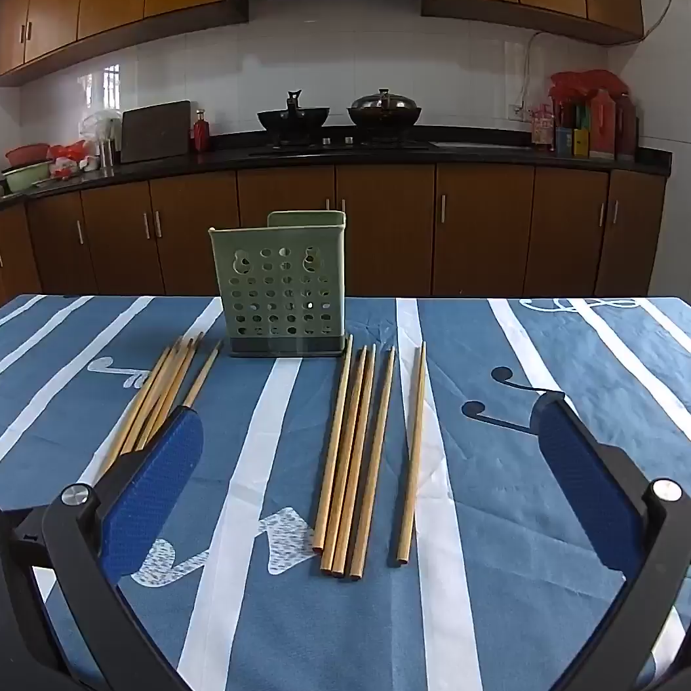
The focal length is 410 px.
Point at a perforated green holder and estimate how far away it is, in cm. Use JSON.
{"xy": [279, 277], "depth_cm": 39.0}
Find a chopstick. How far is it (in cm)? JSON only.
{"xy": [389, 375], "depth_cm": 39.0}
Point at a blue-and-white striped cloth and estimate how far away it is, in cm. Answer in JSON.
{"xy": [505, 588], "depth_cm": 18.2}
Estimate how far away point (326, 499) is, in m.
0.248
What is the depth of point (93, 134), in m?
1.726
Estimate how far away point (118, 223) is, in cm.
146.0
